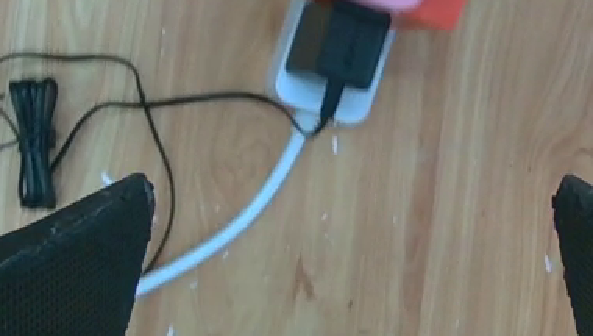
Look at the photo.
Question: depth of the spot at (120, 141)
In cm, please. Format: JSON
Answer: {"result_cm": 33.7}

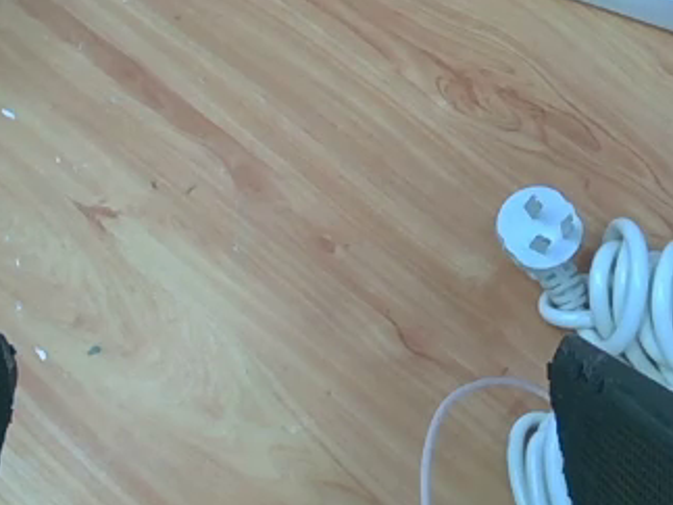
Question: depth of the spot at (636, 36)
In cm, please. Format: JSON
Answer: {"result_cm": 43.5}

